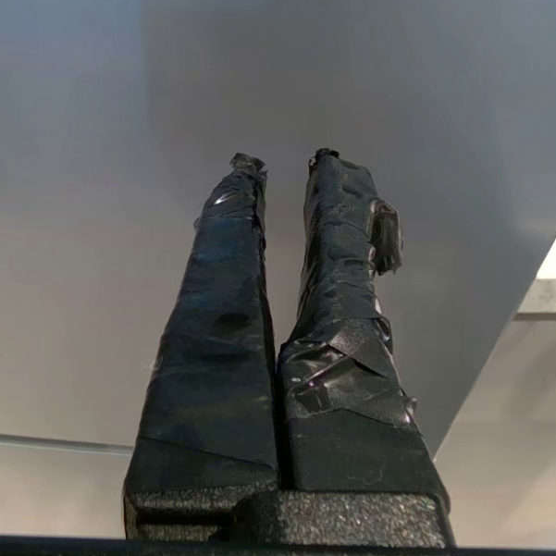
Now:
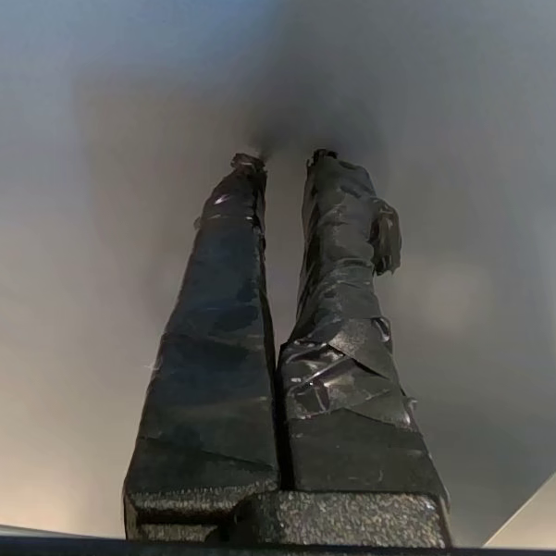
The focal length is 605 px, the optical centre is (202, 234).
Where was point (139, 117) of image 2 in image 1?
[143, 0]
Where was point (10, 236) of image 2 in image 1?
[44, 113]
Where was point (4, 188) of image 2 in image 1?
[40, 68]
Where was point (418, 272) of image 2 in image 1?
[363, 129]
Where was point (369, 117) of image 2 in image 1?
out of view
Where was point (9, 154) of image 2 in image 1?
[46, 37]
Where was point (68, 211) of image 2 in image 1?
[90, 87]
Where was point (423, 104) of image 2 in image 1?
out of view
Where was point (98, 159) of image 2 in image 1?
[113, 38]
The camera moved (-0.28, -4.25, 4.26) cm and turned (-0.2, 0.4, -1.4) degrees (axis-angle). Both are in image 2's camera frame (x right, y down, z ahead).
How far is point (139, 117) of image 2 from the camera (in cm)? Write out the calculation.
In image 1: (143, 0)
Lens distortion: small
Without the rotation = (143, 0) rotated by (0.2, -0.4, 1.4) degrees = (144, -4)
Disparity in y = -4 − 117 = -121 px
Pixels from centre = -4 − 234 = -238 px
Depth = (focal length × move down − pixels from centre × move ahead) / disparity = (605 × (-4.25) − (-238) × 4.26) / (-121) = (-2571.25 − (-1013.88)) / (-121) = -1557.37 / (-121) = 12.9 cm
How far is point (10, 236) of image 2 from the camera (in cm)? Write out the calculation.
In image 1: (44, 113)
Lens distortion: small
Without the rotation = (44, 113) rotated by (0.2, -0.4, 1.4) degrees = (42, 107)
Disparity in y = 107 − 236 = -129 px
Pixels from centre = 107 − 234 = -127 px
Depth = (focal length × move down − pixels from centre × move ahead) / disparity = (605 × (-4.25) − (-127) × 4.26) / (-129) = (-2571.25 − (-541.02)) / (-129) = -2030.23 / (-129) = 15.7 cm
